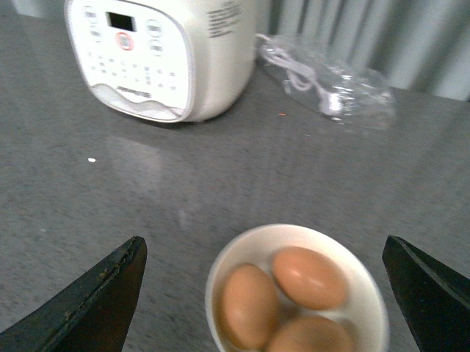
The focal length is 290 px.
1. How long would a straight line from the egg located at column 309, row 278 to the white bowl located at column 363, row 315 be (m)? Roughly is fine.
Roughly 0.04 m.
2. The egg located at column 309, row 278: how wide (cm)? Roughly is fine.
About 4 cm, judging by the image.
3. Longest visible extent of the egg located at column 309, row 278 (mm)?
59 mm or so.
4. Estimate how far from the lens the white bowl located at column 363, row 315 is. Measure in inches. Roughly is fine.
8 in.
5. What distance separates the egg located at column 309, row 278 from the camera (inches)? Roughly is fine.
About 8 in from the camera.
